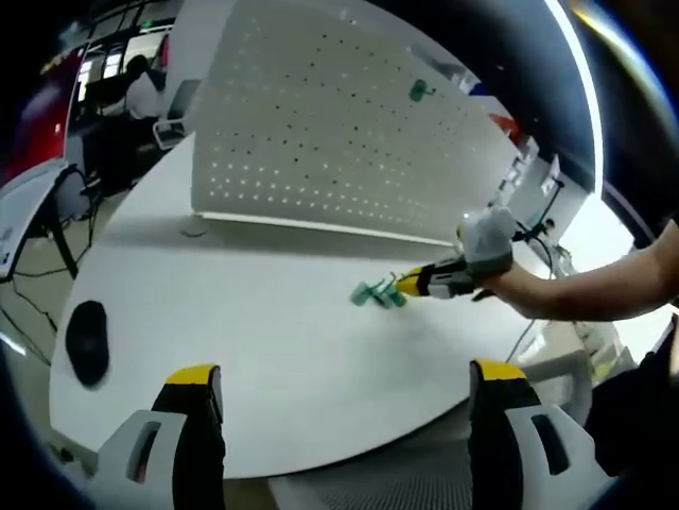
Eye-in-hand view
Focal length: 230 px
Seen from the camera, the spot at [476, 124] lies at a depth of 36 centimetres.
Seen from the camera, the spot at [328, 184] lies at a depth of 38 centimetres.
Seen from the camera, the spot at [214, 415] lies at a depth of 6 centimetres.
Seen from the camera, the spot at [242, 419] lies at a depth of 16 centimetres.
Seen from the camera, the spot at [266, 270] lies at a depth of 31 centimetres.
Seen from the camera, the spot at [350, 337] lies at a depth of 28 centimetres.
Taking depth into account, the spot at [328, 184] and the spot at [476, 124] are 35 centimetres apart.
Taking depth into account, the spot at [266, 270] and the spot at [350, 337] are 15 centimetres apart.
